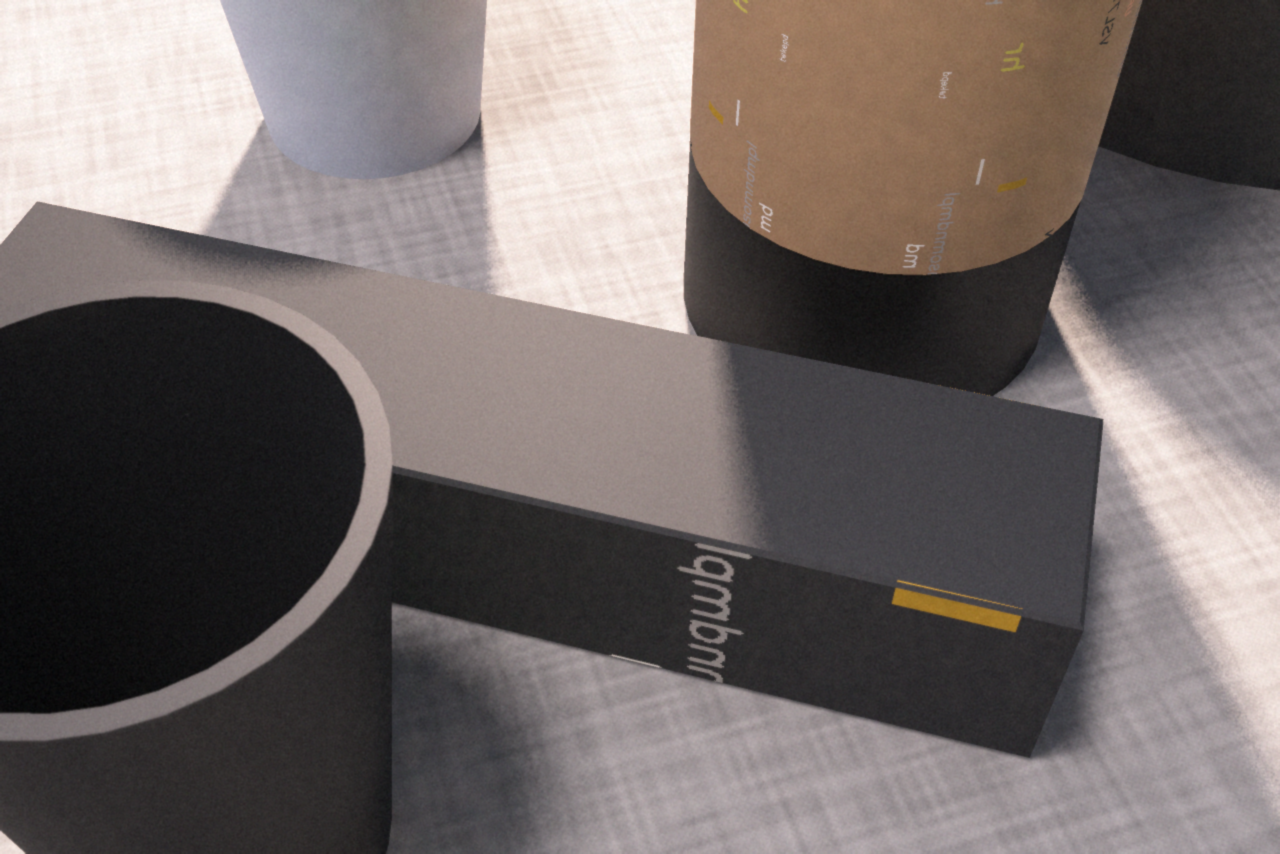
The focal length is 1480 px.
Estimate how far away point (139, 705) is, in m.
0.148
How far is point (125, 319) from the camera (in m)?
0.189
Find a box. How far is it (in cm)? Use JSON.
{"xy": [684, 488], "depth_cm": 22.9}
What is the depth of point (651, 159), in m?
0.344
